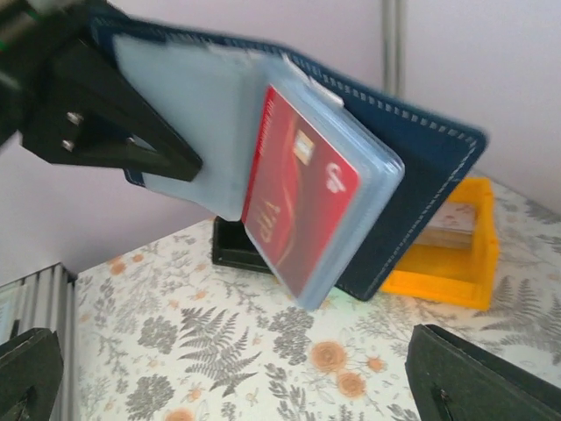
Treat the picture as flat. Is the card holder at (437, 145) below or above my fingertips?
In the picture, the card holder at (437, 145) is above the fingertips.
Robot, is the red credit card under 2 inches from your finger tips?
no
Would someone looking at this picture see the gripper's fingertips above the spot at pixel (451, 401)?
Yes.
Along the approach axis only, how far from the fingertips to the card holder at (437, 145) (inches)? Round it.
The card holder at (437, 145): 2 inches.
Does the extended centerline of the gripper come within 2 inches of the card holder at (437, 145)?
no
